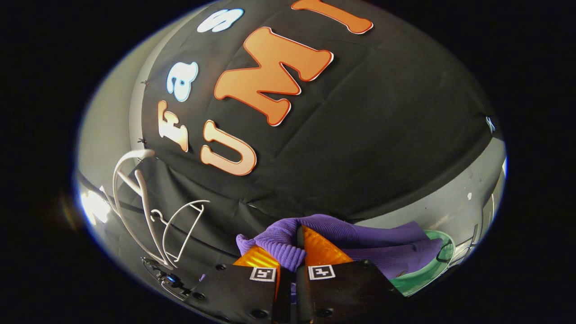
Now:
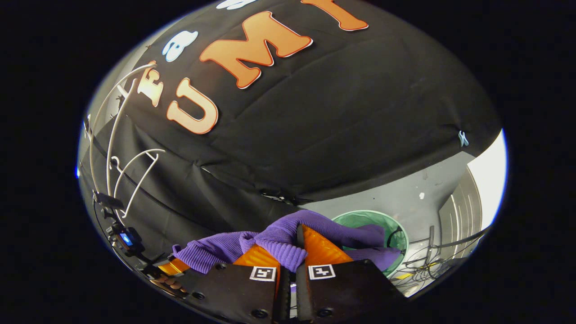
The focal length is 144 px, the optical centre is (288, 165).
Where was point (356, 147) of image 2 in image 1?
[404, 163]
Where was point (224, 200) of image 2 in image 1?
hidden
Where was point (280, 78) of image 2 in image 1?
[314, 106]
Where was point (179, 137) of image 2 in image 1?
[219, 178]
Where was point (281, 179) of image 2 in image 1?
[333, 206]
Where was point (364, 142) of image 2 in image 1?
[411, 156]
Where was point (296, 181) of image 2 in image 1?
[348, 205]
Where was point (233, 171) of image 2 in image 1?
[282, 204]
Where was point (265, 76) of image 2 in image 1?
[296, 108]
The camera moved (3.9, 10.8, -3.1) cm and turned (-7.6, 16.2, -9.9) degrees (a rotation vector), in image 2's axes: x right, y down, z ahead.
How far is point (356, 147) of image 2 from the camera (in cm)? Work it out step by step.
Match in image 1: (404, 163)
Lens distortion: too large to triangulate
Estimated depth ≈ 79.1 cm
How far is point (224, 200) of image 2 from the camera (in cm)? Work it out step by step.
Match in image 1: hidden, so can't triangulate
Estimated depth ≈ 101.0 cm
